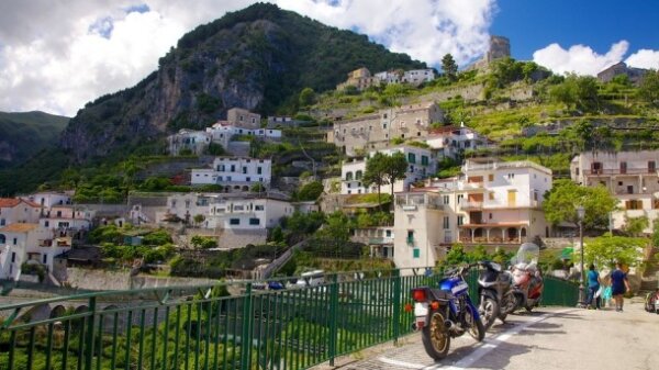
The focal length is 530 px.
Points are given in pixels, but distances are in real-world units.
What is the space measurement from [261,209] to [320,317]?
163ft

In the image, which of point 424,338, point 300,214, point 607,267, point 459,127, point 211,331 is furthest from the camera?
point 459,127

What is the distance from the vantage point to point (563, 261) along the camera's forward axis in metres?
38.4

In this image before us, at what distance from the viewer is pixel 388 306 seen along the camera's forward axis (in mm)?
8258

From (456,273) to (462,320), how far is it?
727 mm

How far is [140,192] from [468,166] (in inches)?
1627

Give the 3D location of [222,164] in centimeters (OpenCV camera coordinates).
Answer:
(-1497, -292, 7431)

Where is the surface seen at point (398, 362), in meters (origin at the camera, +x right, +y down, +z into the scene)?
(0.89, 2.31, 6.89)

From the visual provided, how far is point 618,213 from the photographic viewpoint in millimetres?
46312

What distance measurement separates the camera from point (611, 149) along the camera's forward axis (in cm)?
5778

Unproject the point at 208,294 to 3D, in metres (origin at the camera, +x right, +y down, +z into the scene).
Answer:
(-1.18, 1.07, 5.19)

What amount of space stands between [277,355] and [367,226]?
45203 mm

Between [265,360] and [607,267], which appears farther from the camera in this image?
[607,267]

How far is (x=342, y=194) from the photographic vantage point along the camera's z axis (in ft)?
206

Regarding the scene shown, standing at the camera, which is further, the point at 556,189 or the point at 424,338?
the point at 556,189

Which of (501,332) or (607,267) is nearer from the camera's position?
(501,332)

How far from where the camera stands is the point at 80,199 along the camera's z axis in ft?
226

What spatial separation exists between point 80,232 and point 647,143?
64573 millimetres

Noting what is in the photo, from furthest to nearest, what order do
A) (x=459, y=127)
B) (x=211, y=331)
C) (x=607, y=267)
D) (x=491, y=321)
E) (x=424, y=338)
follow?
(x=459, y=127) → (x=607, y=267) → (x=491, y=321) → (x=424, y=338) → (x=211, y=331)

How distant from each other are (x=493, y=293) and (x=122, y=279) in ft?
153

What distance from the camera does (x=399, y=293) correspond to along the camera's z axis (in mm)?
8539

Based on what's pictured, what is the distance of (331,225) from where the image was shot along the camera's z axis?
5288 centimetres

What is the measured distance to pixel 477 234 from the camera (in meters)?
46.4
